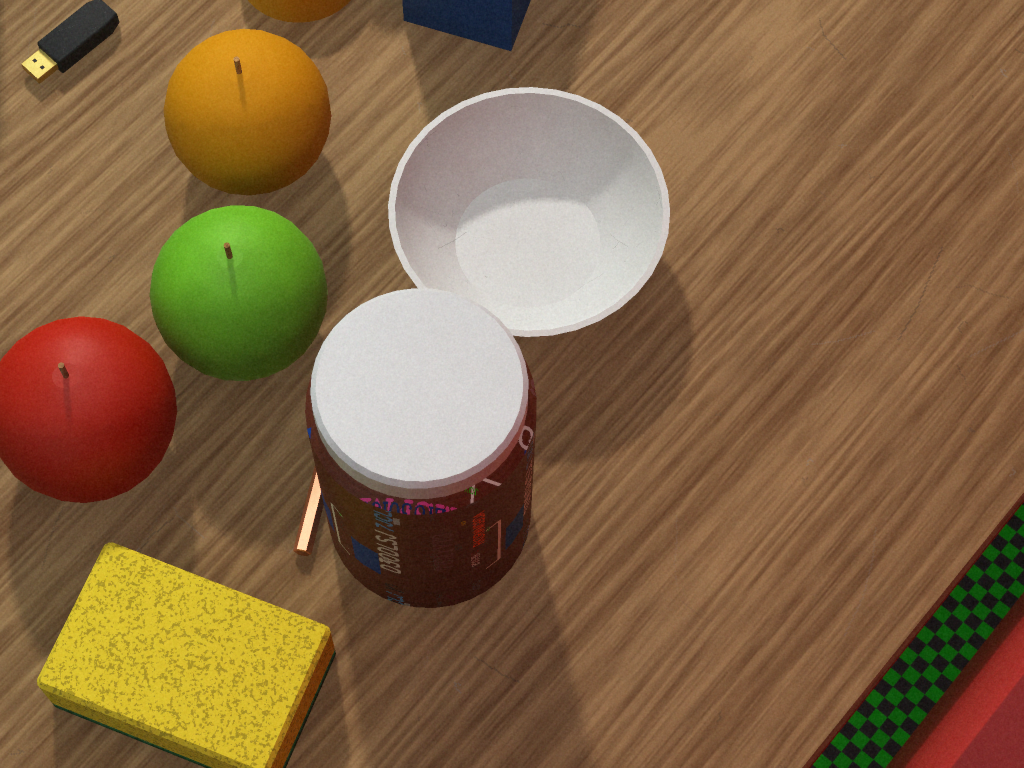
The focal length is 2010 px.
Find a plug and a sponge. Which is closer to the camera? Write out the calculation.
Plug: pixel (72, 40), depth ≈ 93.8 cm
Sponge: pixel (187, 664), depth ≈ 79.7 cm
Depths: 79.7 < 93.8
Closer: sponge
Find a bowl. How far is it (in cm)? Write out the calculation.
Location: (531, 209)
Edges: (409, 146), (654, 269)
Apparent span = √((654 - 409)² + (269 - 146)²) = 274 px
Real span ≈ 12.2 cm
Distance from the camera = focal length · real span / apparent span = 2010 · 12.2 / 274 = 89.5 cm
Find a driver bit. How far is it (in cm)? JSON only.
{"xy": [309, 518], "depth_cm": 85.0}
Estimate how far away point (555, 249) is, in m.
0.905
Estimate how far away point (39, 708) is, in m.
0.824
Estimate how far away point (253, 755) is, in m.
0.783
